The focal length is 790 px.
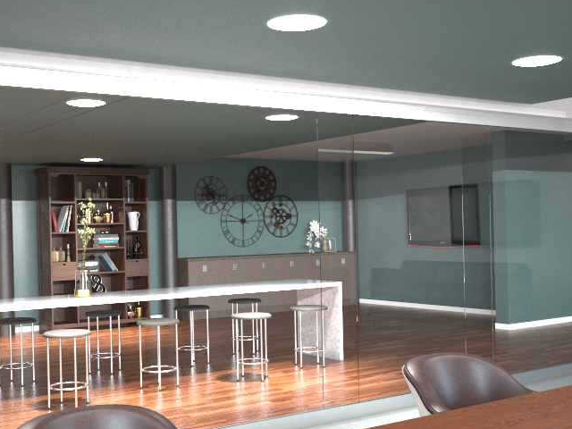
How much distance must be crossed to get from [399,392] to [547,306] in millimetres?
1613

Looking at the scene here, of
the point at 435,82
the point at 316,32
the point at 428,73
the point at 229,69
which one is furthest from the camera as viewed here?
the point at 435,82

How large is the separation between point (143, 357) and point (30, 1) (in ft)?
16.3

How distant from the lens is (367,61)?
4.13 metres

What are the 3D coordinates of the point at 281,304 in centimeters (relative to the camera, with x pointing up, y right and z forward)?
(-128, -7, 1131)

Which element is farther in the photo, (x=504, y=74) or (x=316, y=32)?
(x=504, y=74)

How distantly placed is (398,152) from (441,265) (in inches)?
33.3

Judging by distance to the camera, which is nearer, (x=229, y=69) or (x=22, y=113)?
(x=229, y=69)

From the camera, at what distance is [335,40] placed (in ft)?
12.0

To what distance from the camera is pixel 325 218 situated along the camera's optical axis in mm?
4822

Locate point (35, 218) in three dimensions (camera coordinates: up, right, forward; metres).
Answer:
(-0.05, -3.09, 9.63)

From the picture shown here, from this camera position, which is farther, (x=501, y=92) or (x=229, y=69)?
(x=501, y=92)

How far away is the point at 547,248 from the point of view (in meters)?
6.09

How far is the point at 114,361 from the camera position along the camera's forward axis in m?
7.18

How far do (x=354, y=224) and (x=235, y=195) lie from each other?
6544 millimetres

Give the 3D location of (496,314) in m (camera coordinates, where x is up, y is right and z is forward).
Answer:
(-0.71, 1.50, 5.72)

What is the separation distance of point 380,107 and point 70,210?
17.9 ft

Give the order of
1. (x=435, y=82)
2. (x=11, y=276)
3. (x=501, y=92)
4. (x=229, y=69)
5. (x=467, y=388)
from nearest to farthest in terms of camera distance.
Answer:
(x=467, y=388) < (x=229, y=69) < (x=435, y=82) < (x=501, y=92) < (x=11, y=276)

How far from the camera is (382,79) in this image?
4.64m

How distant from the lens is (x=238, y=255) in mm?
11386

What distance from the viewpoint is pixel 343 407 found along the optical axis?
190 inches

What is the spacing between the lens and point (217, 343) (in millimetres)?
8226

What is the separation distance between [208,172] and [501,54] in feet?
24.3
